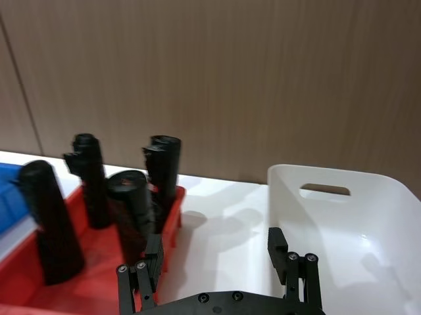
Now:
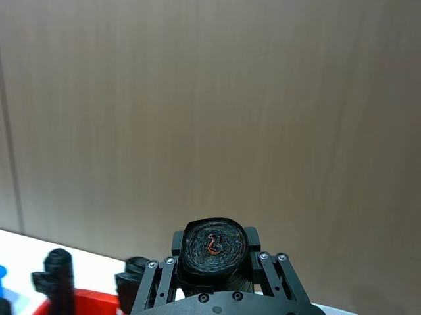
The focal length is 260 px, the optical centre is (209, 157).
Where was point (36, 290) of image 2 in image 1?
[70, 172]
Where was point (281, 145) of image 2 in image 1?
[297, 20]
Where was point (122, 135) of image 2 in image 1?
[129, 32]
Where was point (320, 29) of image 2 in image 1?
out of view
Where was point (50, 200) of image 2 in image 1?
[64, 116]
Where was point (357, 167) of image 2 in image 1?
[378, 34]
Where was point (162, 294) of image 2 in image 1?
on the gripper
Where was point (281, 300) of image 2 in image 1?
on the gripper
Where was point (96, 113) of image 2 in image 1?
[99, 10]
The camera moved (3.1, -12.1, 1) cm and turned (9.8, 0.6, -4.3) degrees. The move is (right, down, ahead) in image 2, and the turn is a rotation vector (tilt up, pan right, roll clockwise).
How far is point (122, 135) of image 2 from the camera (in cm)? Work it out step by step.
Match in image 1: (129, 32)
Lens distortion: small
Without the rotation = (129, 32) rotated by (-9.8, -0.6, 4.3) degrees = (139, 77)
Shift in y = 77 - 135 = -58 px
Pixels from centre = 77 - 157 = -80 px
Depth = (focal length * move down - pixels from centre * move ahead) / shift = (260 * (-12.1) - (-80) * 1) / (-58) = (-3146 - (-80)) / (-58) = -3066 / (-58) = 52.9 cm
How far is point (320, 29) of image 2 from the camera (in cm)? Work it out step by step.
Match in image 1: out of view, so can't triangulate
Depth by eye ≈ 38.7 cm
